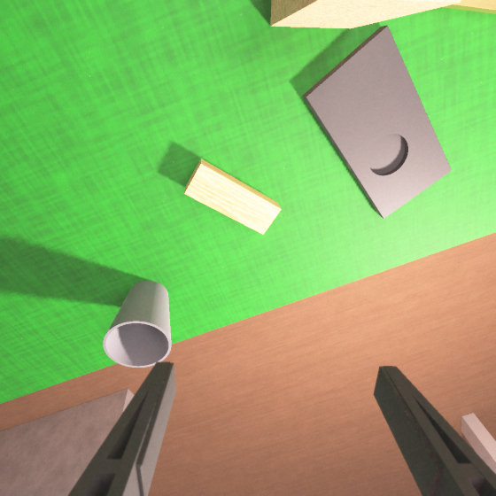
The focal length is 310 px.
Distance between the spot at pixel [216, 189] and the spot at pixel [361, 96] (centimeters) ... 18.2 centimetres
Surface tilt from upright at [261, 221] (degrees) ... 90°
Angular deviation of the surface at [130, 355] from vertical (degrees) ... 7°
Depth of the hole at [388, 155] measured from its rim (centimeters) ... 0.7 centimetres
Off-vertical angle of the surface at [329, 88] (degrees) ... 90°
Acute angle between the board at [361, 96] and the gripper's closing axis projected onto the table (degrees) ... 49°
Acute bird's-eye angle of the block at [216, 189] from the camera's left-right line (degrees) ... 32°
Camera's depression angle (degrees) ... 59°
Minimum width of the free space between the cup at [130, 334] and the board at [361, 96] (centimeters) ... 28.0 centimetres
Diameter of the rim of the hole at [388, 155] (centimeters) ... 4.8 centimetres
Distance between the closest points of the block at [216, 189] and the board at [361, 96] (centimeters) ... 9.2 centimetres
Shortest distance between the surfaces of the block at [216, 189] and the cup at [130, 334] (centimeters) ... 13.6 centimetres
